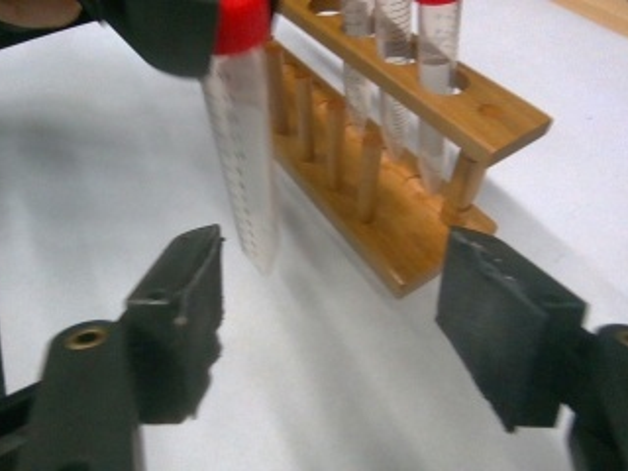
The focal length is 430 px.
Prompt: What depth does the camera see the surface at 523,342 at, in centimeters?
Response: Its depth is about 7.5 cm.

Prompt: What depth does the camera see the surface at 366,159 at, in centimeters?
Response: Its depth is about 20.3 cm.

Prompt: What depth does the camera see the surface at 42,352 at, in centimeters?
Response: Its depth is about 20.9 cm.

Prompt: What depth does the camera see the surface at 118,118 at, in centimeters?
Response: Its depth is about 32.2 cm.

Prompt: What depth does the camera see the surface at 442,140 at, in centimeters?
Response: Its depth is about 21.5 cm.

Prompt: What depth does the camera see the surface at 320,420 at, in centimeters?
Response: Its depth is about 19.1 cm.

